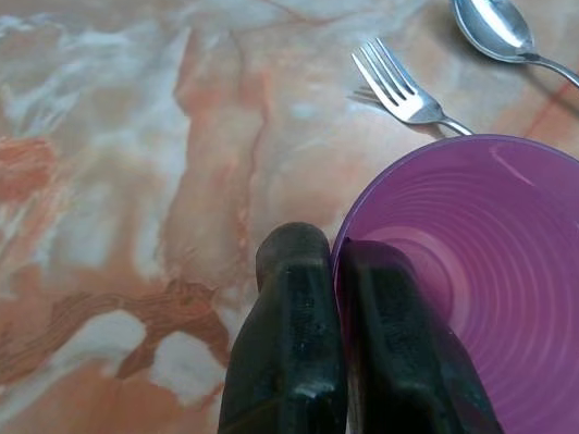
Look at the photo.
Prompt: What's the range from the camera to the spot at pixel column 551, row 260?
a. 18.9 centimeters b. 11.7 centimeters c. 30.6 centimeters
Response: b

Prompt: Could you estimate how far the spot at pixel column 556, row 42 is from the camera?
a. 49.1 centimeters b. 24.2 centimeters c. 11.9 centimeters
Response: b

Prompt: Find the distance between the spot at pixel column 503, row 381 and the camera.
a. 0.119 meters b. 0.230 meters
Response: a

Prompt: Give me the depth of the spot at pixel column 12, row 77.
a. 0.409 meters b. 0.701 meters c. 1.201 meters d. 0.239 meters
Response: d

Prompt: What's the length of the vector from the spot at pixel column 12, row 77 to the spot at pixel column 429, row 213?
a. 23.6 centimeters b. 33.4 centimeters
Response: a

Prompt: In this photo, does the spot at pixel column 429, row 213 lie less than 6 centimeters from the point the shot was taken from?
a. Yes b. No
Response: b

